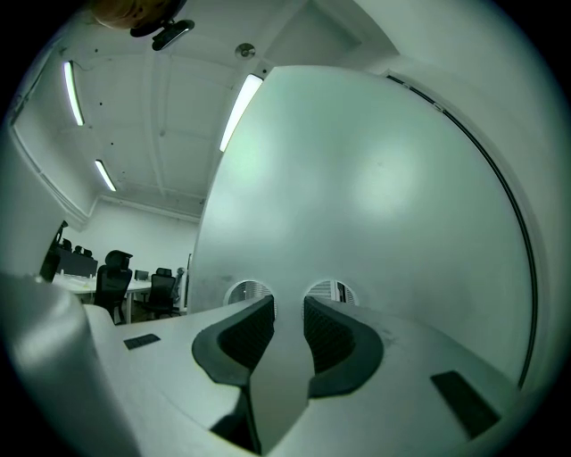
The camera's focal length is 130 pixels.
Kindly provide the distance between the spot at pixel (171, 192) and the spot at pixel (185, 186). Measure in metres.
0.51

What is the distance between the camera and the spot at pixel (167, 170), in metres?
2.61

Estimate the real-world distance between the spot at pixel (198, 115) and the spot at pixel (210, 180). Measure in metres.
1.77

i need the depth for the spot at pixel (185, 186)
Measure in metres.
3.19

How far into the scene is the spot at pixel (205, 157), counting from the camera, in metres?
2.60

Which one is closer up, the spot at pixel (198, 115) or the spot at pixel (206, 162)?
spot at pixel (198, 115)

